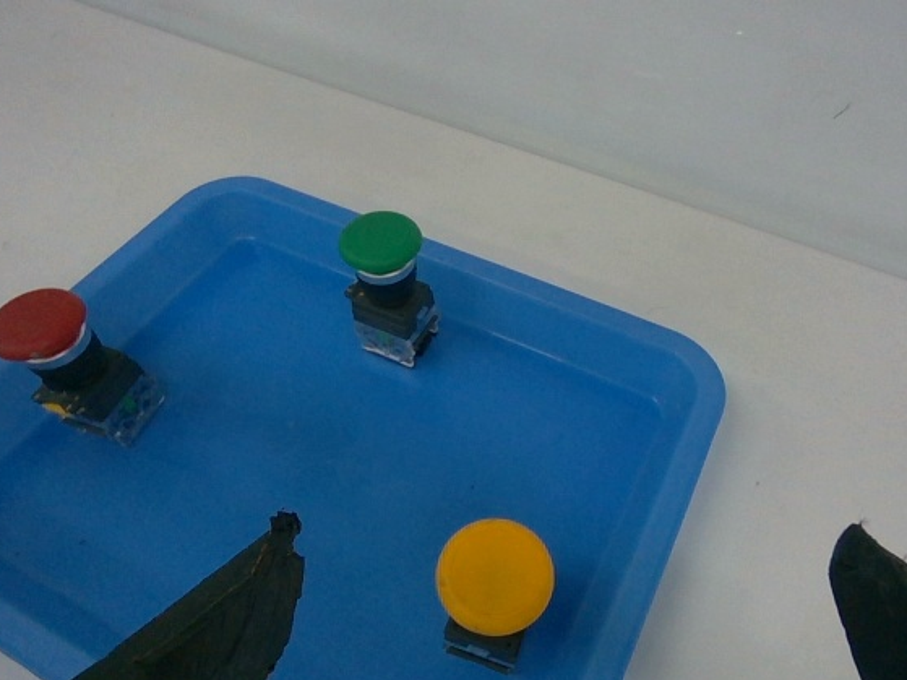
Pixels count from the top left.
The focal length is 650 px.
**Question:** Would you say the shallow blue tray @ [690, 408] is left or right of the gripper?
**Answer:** right

